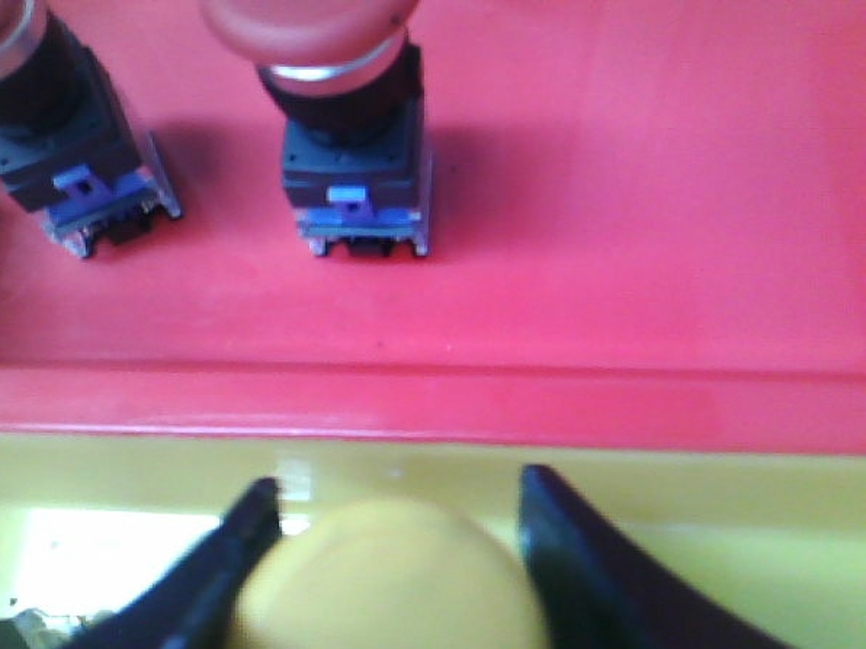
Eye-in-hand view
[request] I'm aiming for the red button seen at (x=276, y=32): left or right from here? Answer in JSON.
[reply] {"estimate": "left"}
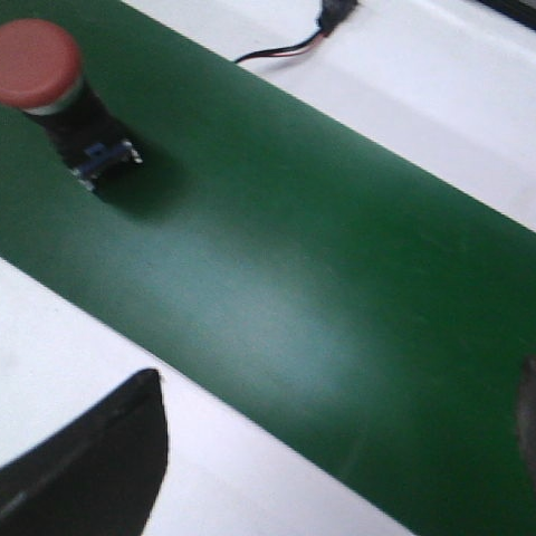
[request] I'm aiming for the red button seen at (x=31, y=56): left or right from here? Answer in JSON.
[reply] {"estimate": "left"}
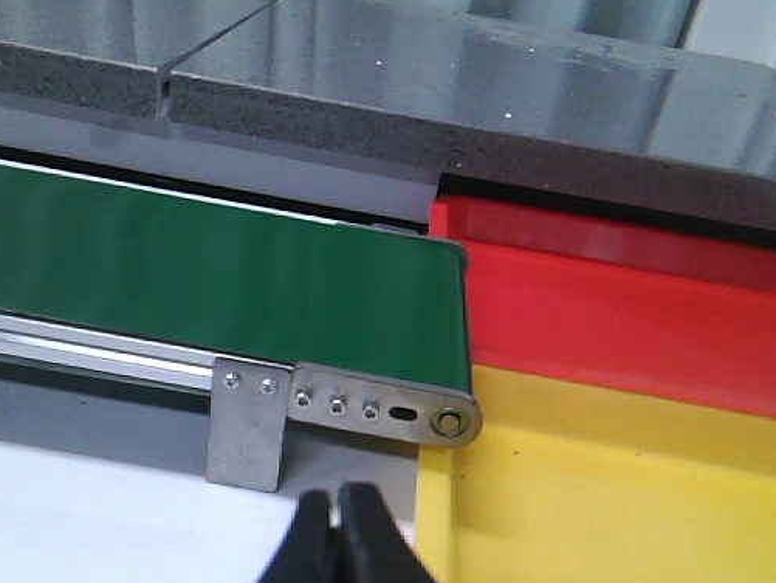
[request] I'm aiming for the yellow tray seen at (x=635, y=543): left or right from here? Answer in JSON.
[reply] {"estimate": "right"}
